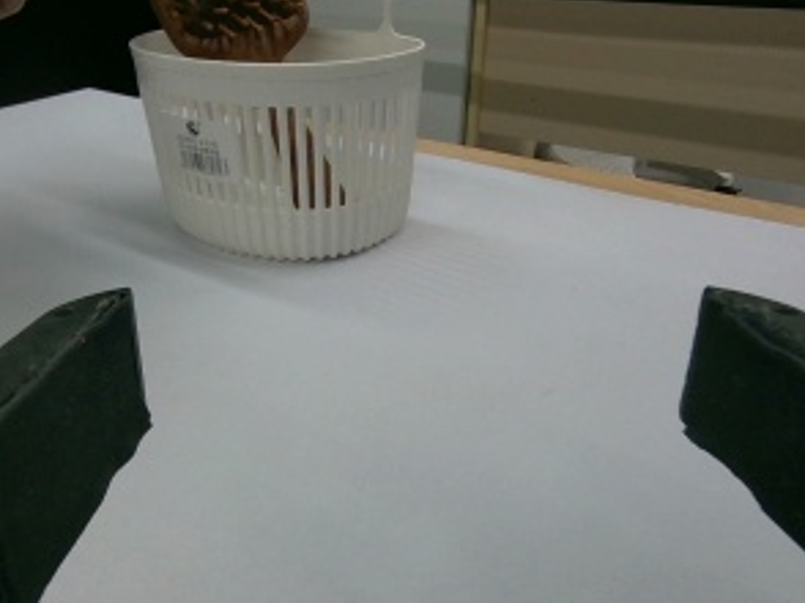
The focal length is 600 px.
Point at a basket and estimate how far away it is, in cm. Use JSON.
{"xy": [283, 138], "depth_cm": 27.6}
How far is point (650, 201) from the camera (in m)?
0.38
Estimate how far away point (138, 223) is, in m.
0.36
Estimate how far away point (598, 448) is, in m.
0.20
